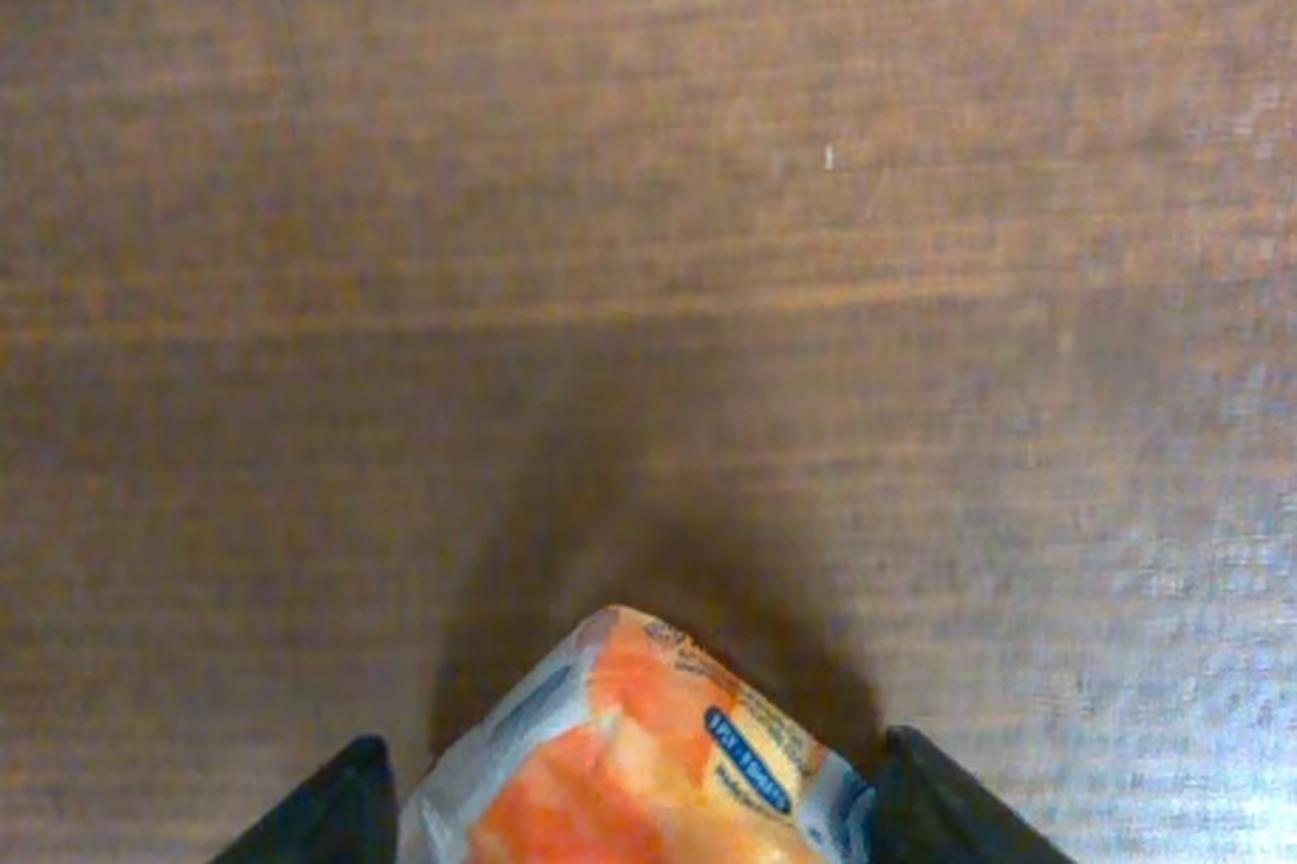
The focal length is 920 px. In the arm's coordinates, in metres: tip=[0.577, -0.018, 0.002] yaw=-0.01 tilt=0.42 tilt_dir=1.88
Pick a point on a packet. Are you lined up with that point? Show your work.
Packet: pixel (635, 820)
Going straight down, the gripper lands at: (634, 782)
Offset right in the picture ≈ 0.003 m
Offset up in the picture ≈ 0.006 m (as if seen from straight overhead; perspective puts the point's pixel below the landing spot)
Picture right, in the arm's axes = (cos(yaw), sin(yaw)) = (cos(-0.01), sin(-0.01)) = (1.000, -0.010)
Picture up, in the arm's axes = (-sin(yaw), cos(yaw)) = (0.010, 1.000)
Move = offset right × picture right + offset up × picture up = 0.003 × (1.000, -0.010) + 0.006 × (0.010, 1.000) = (0.003, 0.006) m
Target = tip + move = (0.577, -0.018) + (0.003, 0.006) = (0.580, -0.012) m
Distance to move = √(0.003² + 0.006²) = 0.007 m
Lined up (within 0.02 m)? 0.007 < 0.02, so yes
